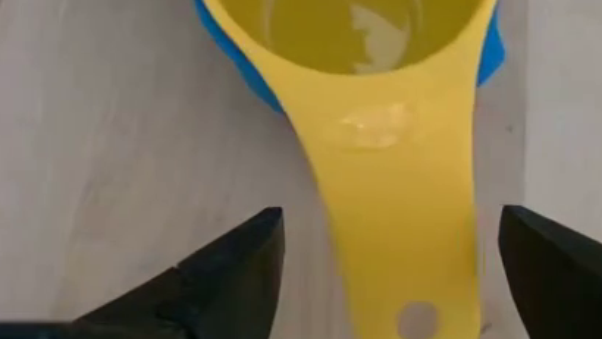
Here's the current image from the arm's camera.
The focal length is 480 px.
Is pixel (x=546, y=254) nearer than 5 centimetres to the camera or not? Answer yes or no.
no
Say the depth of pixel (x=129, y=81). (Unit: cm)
16.3 centimetres
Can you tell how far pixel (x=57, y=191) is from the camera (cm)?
15.6 centimetres
